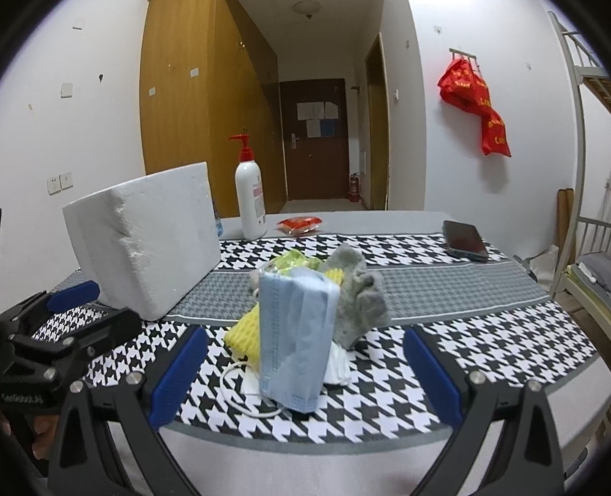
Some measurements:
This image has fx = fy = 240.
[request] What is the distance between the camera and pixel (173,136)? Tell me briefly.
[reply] Seen from the camera, pixel (173,136) lies at a depth of 130.5 cm.
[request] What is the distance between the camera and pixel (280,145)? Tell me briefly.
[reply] Seen from the camera, pixel (280,145) lies at a depth of 350.1 cm.
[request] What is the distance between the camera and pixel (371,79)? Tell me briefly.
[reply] Seen from the camera, pixel (371,79) lies at a depth of 218.1 cm.
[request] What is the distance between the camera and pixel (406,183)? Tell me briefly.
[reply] Seen from the camera, pixel (406,183) lies at a depth of 155.0 cm.
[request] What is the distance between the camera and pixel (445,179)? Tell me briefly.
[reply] Seen from the camera, pixel (445,179) lies at a depth of 118.8 cm.
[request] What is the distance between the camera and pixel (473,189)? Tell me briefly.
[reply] Seen from the camera, pixel (473,189) lies at a depth of 118.2 cm.
